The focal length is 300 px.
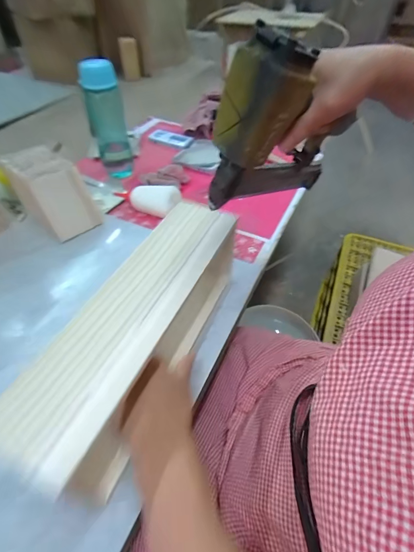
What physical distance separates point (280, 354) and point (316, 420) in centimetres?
30.4

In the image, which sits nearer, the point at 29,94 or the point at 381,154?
the point at 29,94

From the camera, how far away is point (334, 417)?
0.184 m

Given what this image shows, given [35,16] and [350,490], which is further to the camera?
[35,16]

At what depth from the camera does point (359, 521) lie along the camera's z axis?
13.8 centimetres

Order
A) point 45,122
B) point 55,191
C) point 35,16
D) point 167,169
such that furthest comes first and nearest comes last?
point 35,16
point 45,122
point 167,169
point 55,191

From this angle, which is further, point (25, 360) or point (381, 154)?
point (381, 154)

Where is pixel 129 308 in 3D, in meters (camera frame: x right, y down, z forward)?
(-0.079, 0.032, 0.306)

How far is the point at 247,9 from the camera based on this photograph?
47.09 inches

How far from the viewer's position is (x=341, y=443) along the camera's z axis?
0.551 feet

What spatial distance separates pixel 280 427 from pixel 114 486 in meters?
0.187

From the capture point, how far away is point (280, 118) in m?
0.268

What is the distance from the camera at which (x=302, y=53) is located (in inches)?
9.31

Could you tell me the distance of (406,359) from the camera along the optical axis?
17.4 cm

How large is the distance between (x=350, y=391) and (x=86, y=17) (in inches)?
58.19

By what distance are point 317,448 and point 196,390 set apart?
0.210 m

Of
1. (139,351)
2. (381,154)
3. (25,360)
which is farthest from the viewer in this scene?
(381,154)

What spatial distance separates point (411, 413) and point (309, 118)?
0.887ft

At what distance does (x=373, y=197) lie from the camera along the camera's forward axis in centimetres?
166.9

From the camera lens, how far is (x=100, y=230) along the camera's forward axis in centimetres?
58.1

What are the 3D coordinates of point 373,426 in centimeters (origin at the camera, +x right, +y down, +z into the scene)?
(8.8, 7.9, 15.9)

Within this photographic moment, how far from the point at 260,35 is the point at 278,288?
1.212m

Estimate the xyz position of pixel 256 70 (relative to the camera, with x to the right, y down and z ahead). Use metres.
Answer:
(0.040, -0.167, 0.246)
